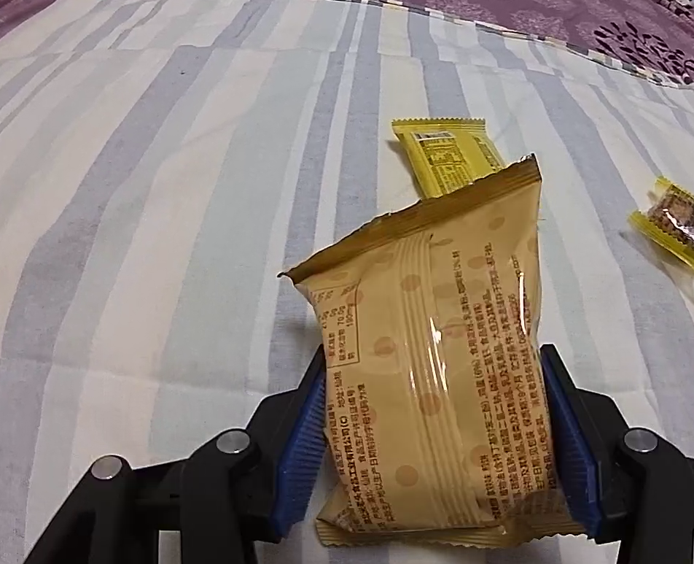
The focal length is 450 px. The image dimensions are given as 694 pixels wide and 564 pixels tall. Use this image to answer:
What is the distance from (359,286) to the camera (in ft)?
0.376

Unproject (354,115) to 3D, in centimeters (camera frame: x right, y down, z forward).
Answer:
(0.2, -9.8, 25.4)

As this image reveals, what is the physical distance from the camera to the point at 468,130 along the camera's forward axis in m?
0.226

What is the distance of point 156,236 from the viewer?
0.612 ft

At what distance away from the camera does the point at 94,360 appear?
0.495ft

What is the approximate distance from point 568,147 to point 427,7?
0.362 m

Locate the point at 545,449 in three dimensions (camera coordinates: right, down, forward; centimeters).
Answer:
(4.1, 3.7, 8.5)

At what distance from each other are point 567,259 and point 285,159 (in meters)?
0.148

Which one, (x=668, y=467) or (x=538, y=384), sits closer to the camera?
(x=668, y=467)

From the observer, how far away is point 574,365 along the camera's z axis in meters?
0.160

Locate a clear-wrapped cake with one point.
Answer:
[683, 225]

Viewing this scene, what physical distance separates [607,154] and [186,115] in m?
0.267

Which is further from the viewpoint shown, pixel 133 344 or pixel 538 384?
pixel 133 344

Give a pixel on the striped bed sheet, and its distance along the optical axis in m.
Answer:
[111, 218], 0.191 m

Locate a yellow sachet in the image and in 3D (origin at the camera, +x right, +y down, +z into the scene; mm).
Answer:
(450,152), at (50, -64, 213)

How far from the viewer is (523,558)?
4.75 inches

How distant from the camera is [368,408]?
0.325ft

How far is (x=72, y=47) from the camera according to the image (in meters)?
0.362

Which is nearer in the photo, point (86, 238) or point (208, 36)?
point (86, 238)

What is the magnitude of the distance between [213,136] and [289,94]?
6.1 centimetres

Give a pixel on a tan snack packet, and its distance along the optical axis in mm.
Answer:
(439, 386), 96 mm
